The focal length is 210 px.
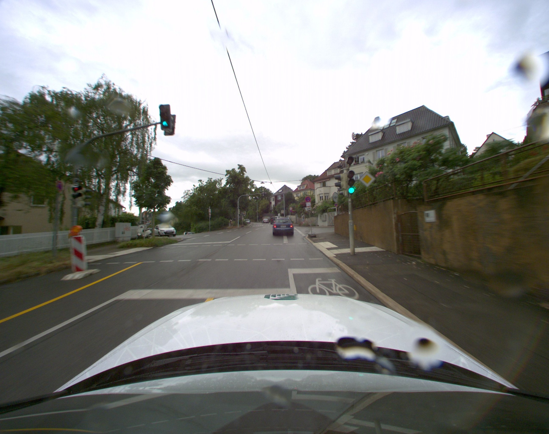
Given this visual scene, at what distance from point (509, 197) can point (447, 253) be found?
1856mm

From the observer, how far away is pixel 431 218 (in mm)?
5500

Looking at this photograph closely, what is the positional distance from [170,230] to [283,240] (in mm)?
15968

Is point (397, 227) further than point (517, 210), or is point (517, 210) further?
point (397, 227)

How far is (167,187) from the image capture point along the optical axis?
14.3 m

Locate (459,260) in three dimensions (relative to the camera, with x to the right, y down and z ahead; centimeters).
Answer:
(415, 102, 470)

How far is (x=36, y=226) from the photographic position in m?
18.6

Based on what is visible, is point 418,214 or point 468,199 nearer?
point 468,199

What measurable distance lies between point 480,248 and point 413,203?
3347 millimetres

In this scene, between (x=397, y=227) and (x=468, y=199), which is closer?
(x=468, y=199)

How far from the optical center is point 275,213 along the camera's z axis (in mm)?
74168

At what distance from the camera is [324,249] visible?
882 centimetres

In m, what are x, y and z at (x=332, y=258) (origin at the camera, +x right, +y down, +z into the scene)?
(1.87, 1.46, 7.12)

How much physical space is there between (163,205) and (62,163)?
567cm

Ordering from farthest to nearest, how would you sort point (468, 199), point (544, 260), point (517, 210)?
point (468, 199), point (517, 210), point (544, 260)

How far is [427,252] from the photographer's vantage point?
574cm

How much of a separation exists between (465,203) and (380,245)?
4185 mm

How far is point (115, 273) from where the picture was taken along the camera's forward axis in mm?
6009

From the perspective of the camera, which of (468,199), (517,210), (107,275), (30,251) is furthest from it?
(30,251)

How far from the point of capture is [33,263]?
6.53 m

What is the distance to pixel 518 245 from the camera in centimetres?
352

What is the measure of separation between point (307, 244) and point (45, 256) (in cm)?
1037

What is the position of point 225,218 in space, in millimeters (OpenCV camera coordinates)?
(-12118, 533, 46727)
